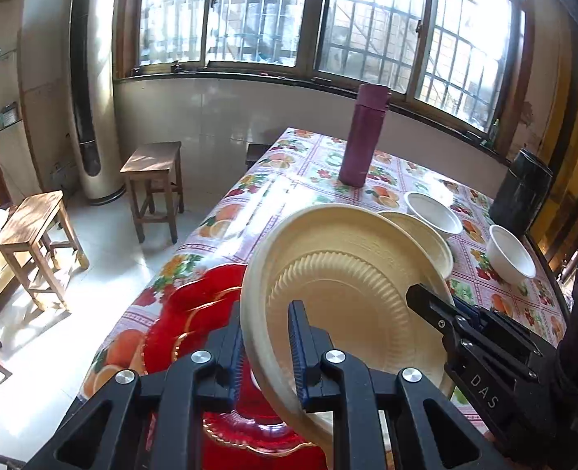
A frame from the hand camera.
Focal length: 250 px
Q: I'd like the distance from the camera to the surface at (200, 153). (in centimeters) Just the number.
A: 158.3
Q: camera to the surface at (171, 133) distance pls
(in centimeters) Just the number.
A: 151.5
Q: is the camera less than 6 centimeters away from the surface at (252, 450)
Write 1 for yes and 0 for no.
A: 0
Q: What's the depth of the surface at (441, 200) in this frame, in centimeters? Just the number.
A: 57.6
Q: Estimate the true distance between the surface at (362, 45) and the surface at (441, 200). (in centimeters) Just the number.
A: 120.4
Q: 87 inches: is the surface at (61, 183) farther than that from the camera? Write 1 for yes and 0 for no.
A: 0
